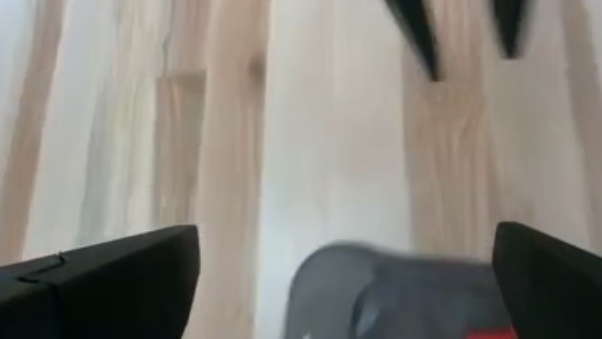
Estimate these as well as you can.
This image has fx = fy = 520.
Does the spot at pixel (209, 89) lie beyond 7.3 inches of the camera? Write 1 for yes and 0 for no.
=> 1
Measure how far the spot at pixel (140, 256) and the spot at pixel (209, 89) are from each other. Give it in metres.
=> 0.274
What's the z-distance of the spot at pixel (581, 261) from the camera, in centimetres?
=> 8.5
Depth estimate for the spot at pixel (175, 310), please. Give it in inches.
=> 3.7
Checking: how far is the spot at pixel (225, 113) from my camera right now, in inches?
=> 13.4
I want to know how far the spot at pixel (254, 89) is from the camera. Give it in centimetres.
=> 33.8
